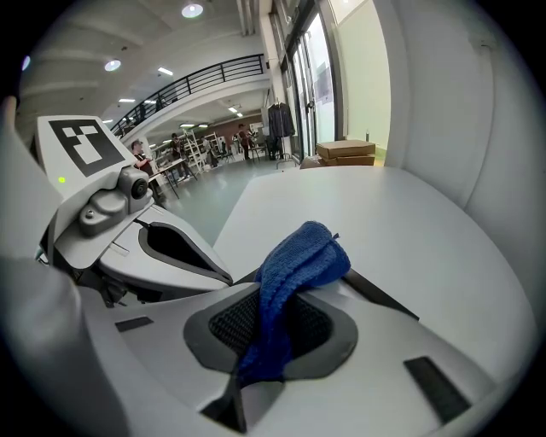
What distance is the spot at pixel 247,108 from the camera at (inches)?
Close to 147.3 in.
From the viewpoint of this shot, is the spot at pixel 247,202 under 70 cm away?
Yep.
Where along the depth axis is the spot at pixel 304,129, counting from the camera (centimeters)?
219.3 cm from the camera.
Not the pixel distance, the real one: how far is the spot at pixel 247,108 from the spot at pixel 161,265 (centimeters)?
Somewhere around 542.6 cm.
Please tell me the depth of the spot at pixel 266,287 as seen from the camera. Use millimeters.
It's 84 mm away.
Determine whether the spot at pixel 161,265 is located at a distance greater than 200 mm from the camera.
Nope.
